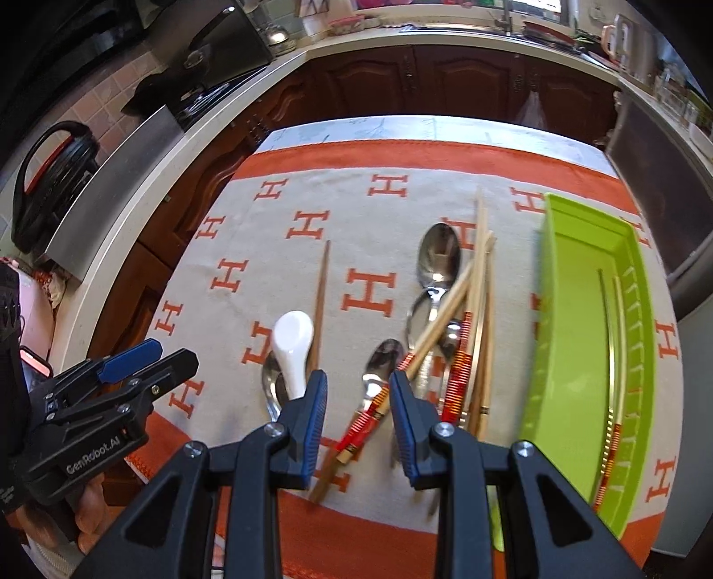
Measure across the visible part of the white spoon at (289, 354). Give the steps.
Real size ≈ 2.8 cm
Endpoints: (273, 352), (306, 356)
Size in pixels = √((306 − 273)² + (356 − 352)²) = 33 px
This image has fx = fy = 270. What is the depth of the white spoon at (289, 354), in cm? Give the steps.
Distance from the camera = focal length × real size ÷ size in pixels = 270 × 2.8 ÷ 33 = 22.9 cm
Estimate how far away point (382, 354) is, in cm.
21.4
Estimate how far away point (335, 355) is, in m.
0.231
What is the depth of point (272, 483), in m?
0.061
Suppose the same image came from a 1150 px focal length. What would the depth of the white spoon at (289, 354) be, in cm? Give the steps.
Distance from the camera = focal length × real size ÷ size in pixels = 1150 × 2.8 ÷ 33 = 97.6 cm
